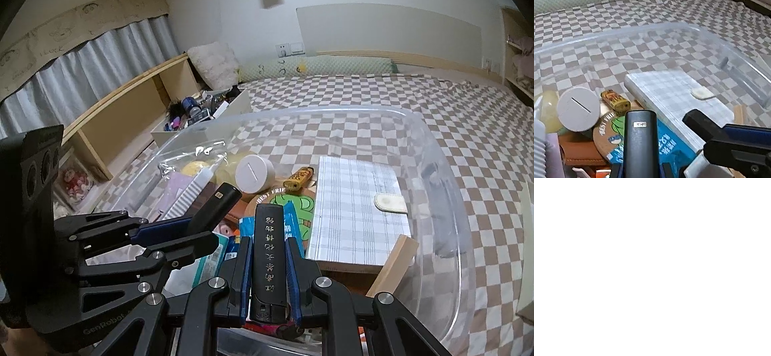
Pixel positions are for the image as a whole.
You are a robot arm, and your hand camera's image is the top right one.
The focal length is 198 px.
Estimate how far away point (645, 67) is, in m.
0.292
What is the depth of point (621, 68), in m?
0.276
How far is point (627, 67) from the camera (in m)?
0.280
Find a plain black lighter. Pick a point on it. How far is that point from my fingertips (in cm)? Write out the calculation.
Where the fingertips would meet: pixel (639, 170), depth: about 13.1 cm
Plain black lighter: pixel (640, 156), depth: about 11.4 cm
Ahead = object depth - fingertip depth = 11.4 - 13.1 = -1.7 cm
Right of the fingertips: about 0.1 cm
Down from the fingertips: about -1.3 cm
Total distance = sqrt(ahead^2 + right^2 + down^2) = sqrt((-1.7)^2 + 0.1^2 + (-1.3)^2) = 2.1 cm
